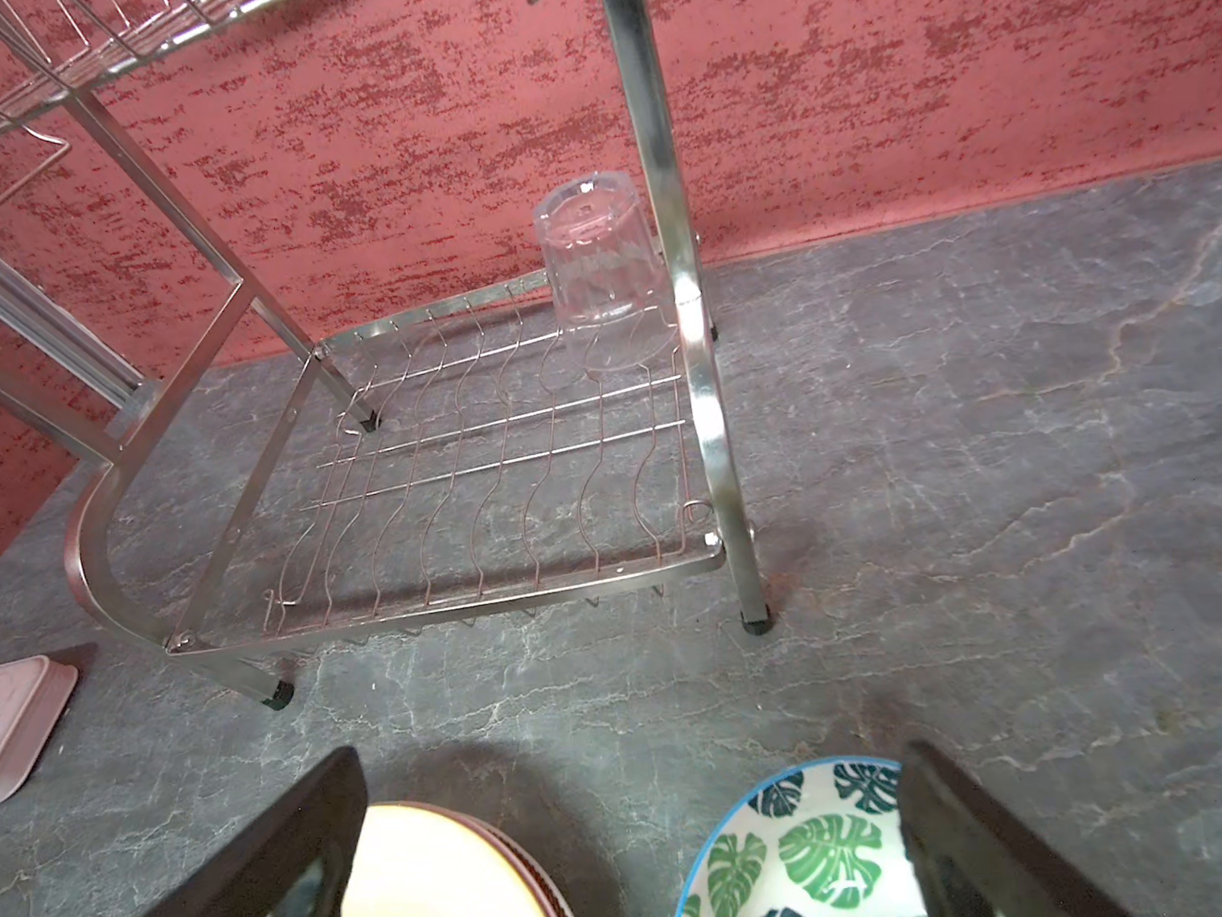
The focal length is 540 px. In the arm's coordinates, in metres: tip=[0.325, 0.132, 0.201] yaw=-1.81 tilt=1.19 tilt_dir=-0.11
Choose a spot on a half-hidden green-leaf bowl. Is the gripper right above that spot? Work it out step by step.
Half-hidden green-leaf bowl: at (801, 886)
Where the gripper would land: (721, 860)
Offset right in the picture ≈ 0.022 m
Offset up in the picture ≈ -0.004 m
Picture right, in the arm's axes = (cos(yaw), sin(yaw)) = (cos(-1.81), sin(-1.81)) = (-0.237, -0.972)
Picture up, in the arm's axes = (-sin(yaw), cos(yaw)) = (0.972, -0.237)
Move = offset right × picture right + offset up × picture up = 0.022 × (-0.237, -0.972) + (-0.004) × (0.972, -0.237) = (-0.009, -0.020) m
New position = tip + move = (0.325, 0.132) + (-0.009, -0.020) = (0.316, 0.112) m
Distance to move = √((-0.009)² + (-0.020)²) = 0.022 m
Lined up (within 0.02 m)? 0.022 ≥ 0.02, so no
